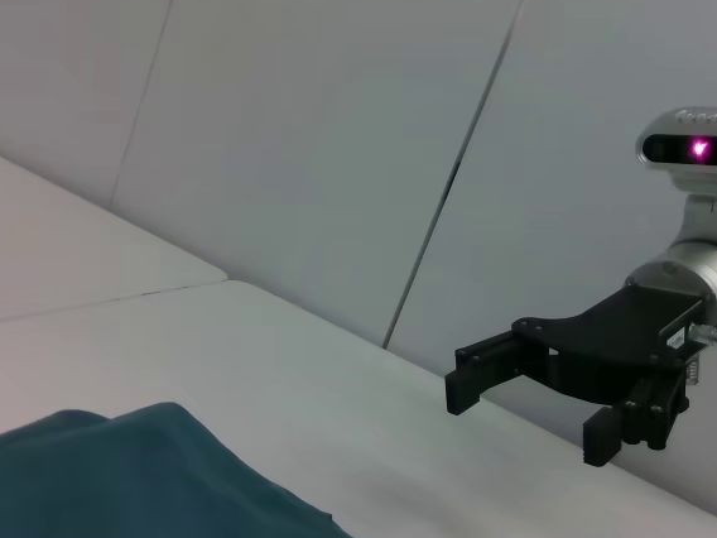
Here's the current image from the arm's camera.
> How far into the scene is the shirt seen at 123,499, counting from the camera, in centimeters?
39.0 cm
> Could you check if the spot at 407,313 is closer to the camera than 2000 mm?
Yes
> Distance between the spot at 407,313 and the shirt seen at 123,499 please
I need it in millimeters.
464 mm
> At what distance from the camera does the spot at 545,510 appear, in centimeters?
58.2 cm
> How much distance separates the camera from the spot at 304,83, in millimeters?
826 mm
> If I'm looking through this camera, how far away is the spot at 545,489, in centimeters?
62.3 cm
